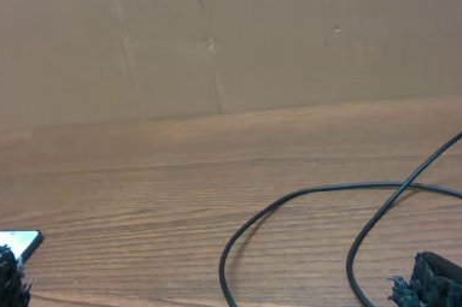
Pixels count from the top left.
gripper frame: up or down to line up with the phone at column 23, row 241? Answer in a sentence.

For pointing at the phone at column 23, row 241, the required vertical shift in the end effector's frame is down.

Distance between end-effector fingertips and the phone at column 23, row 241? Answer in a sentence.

The phone at column 23, row 241 sits 15.7 inches from the gripper's fingertips.

